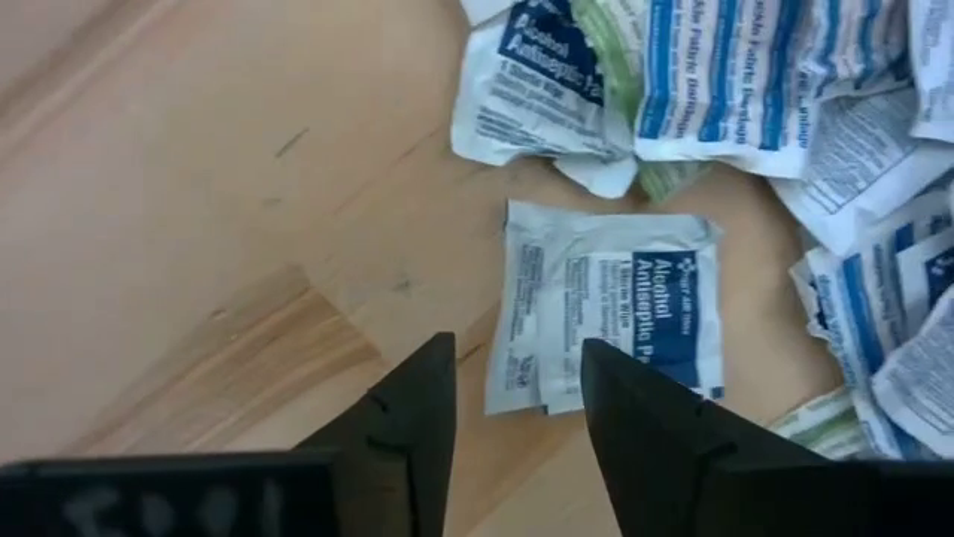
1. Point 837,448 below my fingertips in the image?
yep
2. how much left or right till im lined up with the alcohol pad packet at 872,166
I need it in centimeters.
right: 9.2 cm
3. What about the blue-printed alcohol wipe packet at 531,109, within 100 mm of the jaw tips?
yep
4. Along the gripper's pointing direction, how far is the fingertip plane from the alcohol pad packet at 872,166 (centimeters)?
about 3.0 cm
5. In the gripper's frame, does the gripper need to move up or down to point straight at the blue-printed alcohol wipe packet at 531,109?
up
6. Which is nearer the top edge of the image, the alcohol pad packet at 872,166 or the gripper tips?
the alcohol pad packet at 872,166
